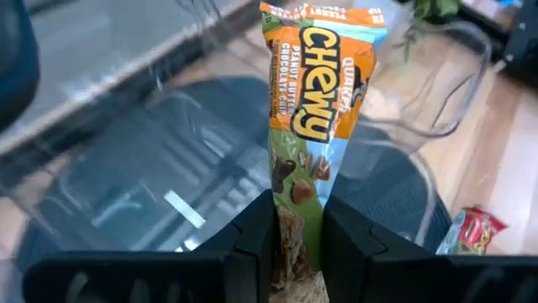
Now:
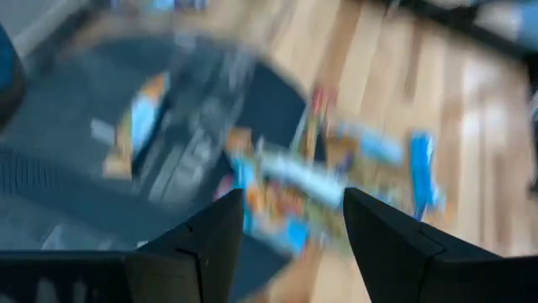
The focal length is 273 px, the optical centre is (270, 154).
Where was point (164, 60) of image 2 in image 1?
hidden
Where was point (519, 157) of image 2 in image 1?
out of view
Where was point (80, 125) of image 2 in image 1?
[154, 191]
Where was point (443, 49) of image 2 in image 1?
out of view
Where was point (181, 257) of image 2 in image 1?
on the gripper
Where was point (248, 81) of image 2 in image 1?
[371, 173]
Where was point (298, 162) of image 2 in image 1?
out of view
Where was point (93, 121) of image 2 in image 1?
[171, 189]
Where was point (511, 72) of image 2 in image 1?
out of view
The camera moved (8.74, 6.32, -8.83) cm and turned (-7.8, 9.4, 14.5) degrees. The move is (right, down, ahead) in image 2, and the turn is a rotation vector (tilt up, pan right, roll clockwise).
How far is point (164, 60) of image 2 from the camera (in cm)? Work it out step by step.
Match in image 1: hidden, so can't triangulate
Depth by eye ≈ 36.9 cm
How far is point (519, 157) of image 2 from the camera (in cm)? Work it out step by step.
Match in image 1: out of view, so can't triangulate
Depth by eye ≈ 45.5 cm
